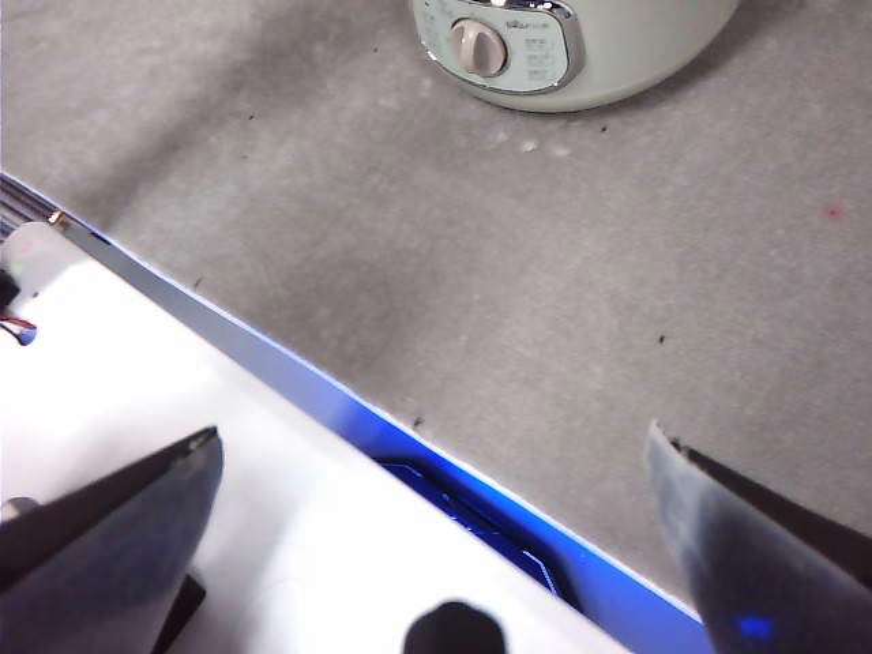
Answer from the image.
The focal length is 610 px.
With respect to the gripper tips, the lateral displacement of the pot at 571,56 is 8 cm right.
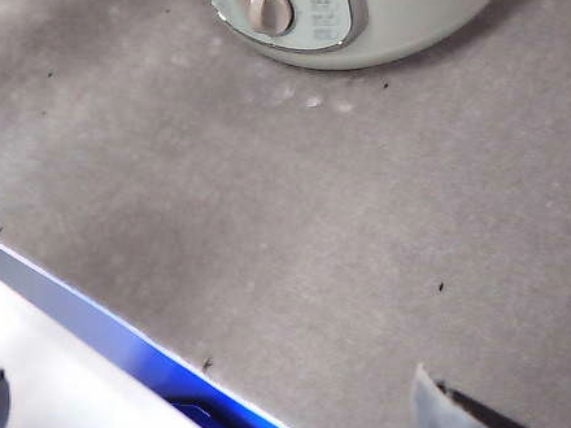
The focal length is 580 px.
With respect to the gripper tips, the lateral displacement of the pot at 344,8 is 8 cm right.
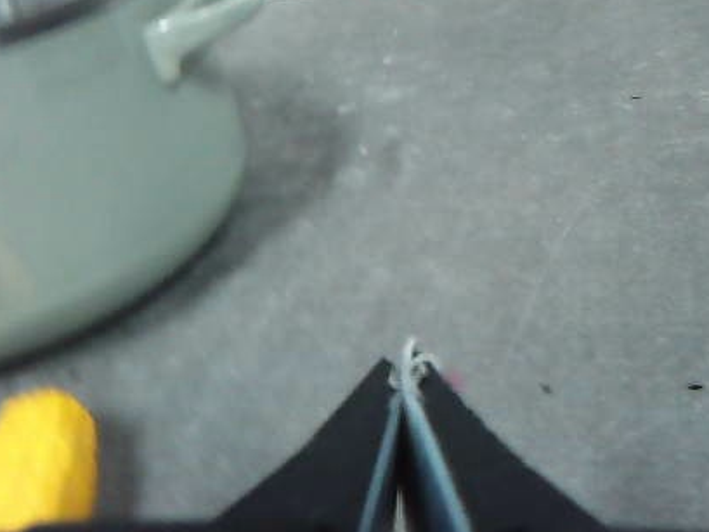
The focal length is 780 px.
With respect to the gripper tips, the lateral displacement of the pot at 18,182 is 14 cm left.
